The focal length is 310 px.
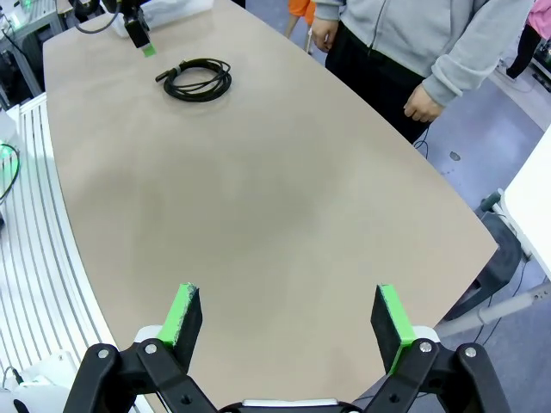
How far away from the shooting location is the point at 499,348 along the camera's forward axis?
1.20 metres

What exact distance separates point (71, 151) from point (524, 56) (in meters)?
3.64

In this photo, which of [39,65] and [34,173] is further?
[39,65]

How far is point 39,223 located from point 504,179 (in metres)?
2.47

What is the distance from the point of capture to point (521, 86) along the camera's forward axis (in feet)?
8.31

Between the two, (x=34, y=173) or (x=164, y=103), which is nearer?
(x=164, y=103)

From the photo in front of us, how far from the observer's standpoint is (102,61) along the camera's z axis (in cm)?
62.6

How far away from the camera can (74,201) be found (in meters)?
0.44

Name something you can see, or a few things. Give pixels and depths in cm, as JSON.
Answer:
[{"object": "coil", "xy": [199, 79], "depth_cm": 59.8}]

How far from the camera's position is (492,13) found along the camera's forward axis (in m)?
0.43

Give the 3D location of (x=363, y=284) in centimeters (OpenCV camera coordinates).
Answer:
(12.2, 10.0, 41.9)

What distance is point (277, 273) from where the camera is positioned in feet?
1.37

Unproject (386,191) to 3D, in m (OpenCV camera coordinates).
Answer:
(0.184, -0.036, 0.500)

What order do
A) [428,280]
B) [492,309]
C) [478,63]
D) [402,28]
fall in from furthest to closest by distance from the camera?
[492,309]
[402,28]
[478,63]
[428,280]

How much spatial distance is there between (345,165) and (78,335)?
22.92 inches

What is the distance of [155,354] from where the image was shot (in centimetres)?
9.4

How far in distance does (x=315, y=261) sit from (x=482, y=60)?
0.59 metres

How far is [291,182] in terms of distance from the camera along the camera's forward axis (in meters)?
0.49
